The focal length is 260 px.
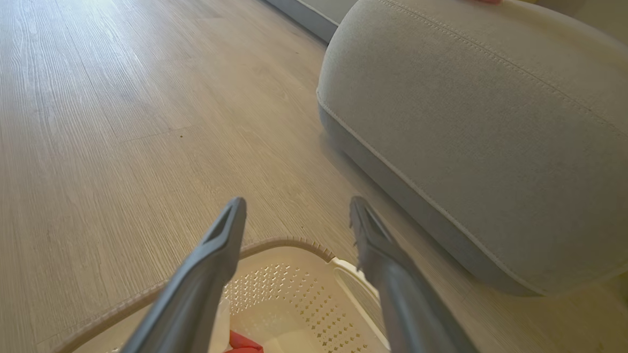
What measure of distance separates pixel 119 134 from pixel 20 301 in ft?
1.093

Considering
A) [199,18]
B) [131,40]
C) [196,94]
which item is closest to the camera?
[196,94]

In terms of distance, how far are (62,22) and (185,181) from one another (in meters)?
0.771

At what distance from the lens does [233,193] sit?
0.493m

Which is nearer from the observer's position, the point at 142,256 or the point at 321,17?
the point at 142,256

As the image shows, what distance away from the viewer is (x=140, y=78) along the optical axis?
65.7 centimetres

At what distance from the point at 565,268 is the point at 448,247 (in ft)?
0.541

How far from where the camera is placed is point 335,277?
29.2 cm

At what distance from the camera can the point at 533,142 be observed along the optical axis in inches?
12.74

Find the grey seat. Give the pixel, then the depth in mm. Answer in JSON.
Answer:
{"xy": [499, 138], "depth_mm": 348}

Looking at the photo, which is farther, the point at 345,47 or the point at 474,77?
the point at 345,47

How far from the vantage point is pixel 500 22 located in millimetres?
357

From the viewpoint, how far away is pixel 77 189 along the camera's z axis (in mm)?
423

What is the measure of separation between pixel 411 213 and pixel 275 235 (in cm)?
26.7

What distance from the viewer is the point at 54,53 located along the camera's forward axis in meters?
0.637

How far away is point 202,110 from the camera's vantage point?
63.4 cm

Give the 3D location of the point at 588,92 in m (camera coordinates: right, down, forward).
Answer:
(0.317, -0.097, 0.294)

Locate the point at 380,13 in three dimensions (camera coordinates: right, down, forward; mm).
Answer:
(108, -265, 418)
